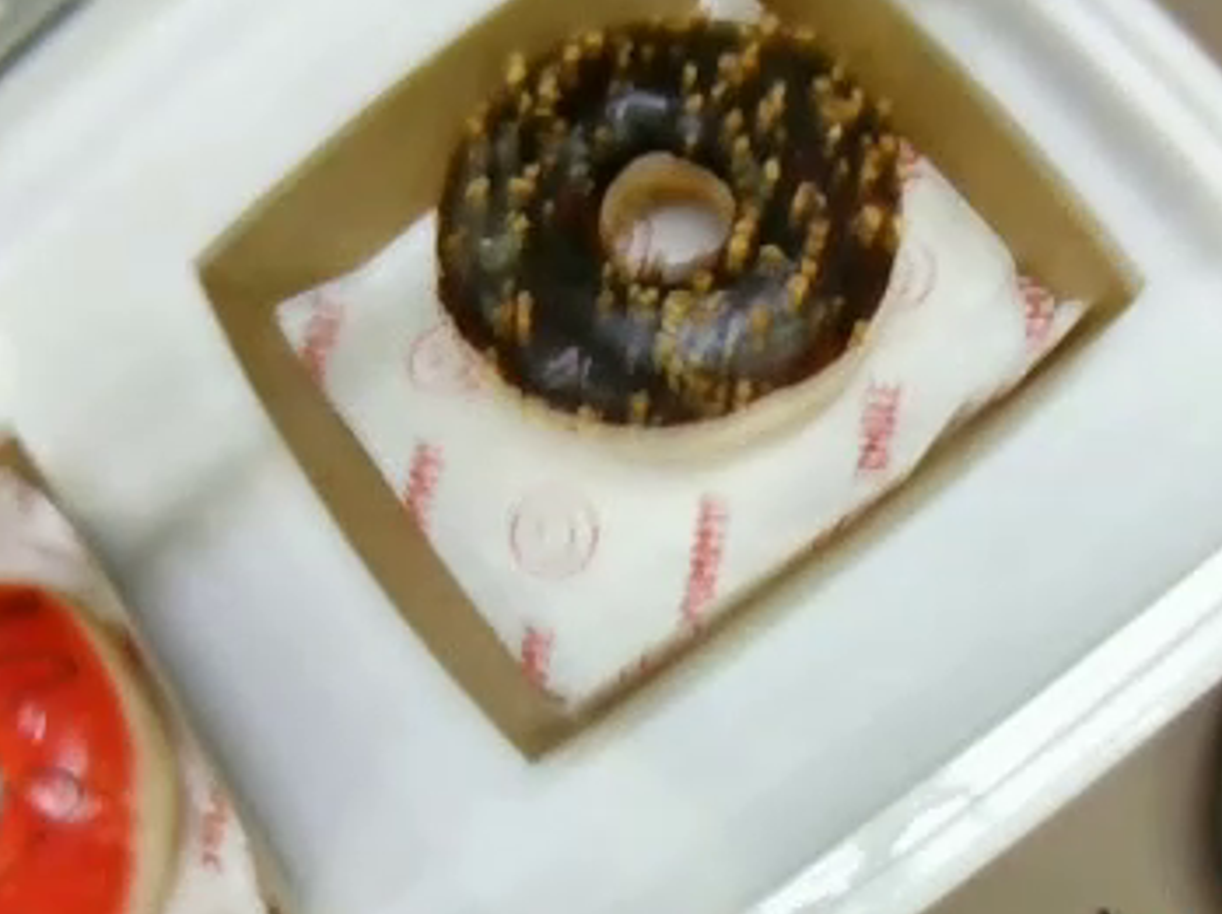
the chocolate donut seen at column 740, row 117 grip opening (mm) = 88
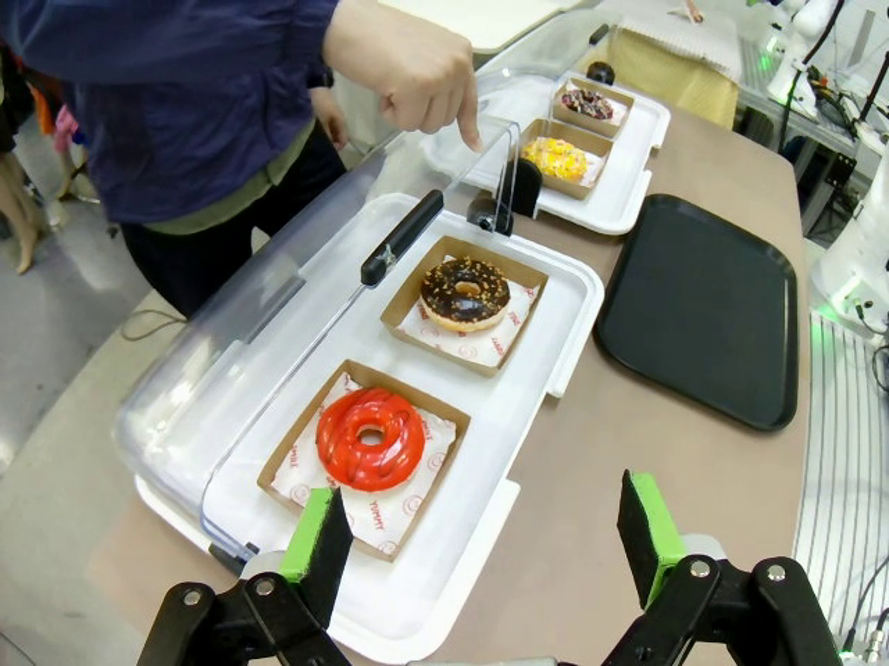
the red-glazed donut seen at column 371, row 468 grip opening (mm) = 91
